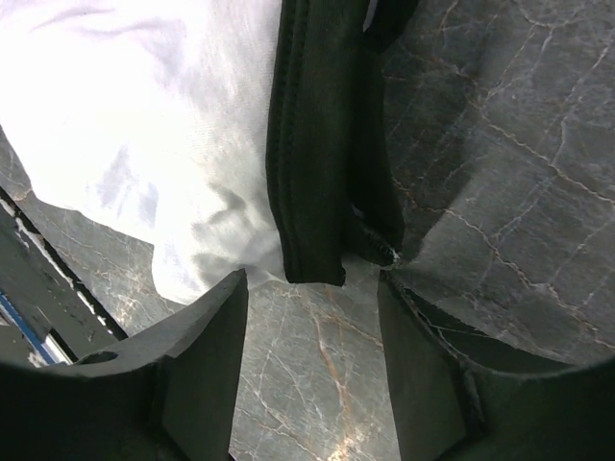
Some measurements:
Q1. Which is nearer to us in this shot, the spot at <428, 231> or the spot at <613, 41>?
A1. the spot at <613, 41>

Q2. Which is nearer to us in this shot, the spot at <67, 171> or the spot at <110, 335>?
A2. the spot at <67, 171>

Q3. Which is nearer to us in this shot, the spot at <482, 84> or the spot at <278, 386>?
A3. the spot at <482, 84>

